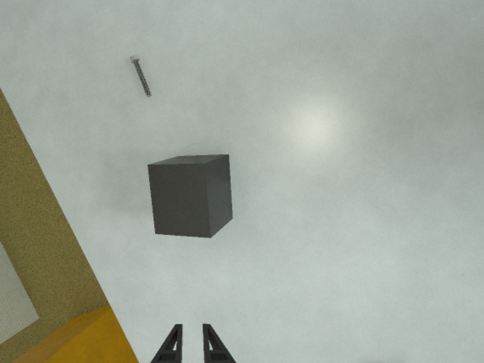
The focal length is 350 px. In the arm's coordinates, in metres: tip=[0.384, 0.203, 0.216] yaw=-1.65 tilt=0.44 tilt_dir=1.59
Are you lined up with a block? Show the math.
Block: pixel (191, 195)
Going straight down, the gripper lands at: (275, 217)
Gap right in the picture ≈ -0.055 m
Gap up in the picture ≈ 0.026 m
Picture right, in the arm's axes = (cos(yaw), sin(yaw)) = (cos(-1.65), sin(-1.65)) = (-0.079, -0.997)
Picture up, in the arm's axes = (-sin(yaw), cos(yaw)) = (0.997, -0.079)
Move = gap right × picture right + gap up × picture up = -0.055 × (-0.079, -0.997) + 0.026 × (0.997, -0.079) = (0.030, 0.053) m
New position = tip + move = (0.384, 0.203) + (0.030, 0.053) = (0.414, 0.256) m
Distance to move = √(0.030² + 0.053²) = 0.061 m
Lined up (within 0.02 m)? 0.061 ≥ 0.02, so no
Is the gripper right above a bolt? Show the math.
Bolt: pixel (140, 73)
Going straight down, the gripper lands at: (275, 217)
Gap right in the picture ≈ -0.128 m
Gap up in the picture ≈ 0.123 m
Picture right, in the arm's axes = (cos(yaw), sin(yaw)) = (cos(-1.65), sin(-1.65)) = (-0.079, -0.997)
Picture up, in the arm's axes = (-sin(yaw), cos(yaw)) = (0.997, -0.079)
Move = gap right × picture right + gap up × picture up = -0.128 × (-0.079, -0.997) + 0.123 × (0.997, -0.079) = (0.133, 0.118) m
New position = tip + move = (0.384, 0.203) + (0.133, 0.118) = (0.517, 0.321) m
Distance to move = √(0.133² + 0.118²) = 0.178 m
Lined up (within 0.02 m)? 0.178 ≥ 0.02, so no
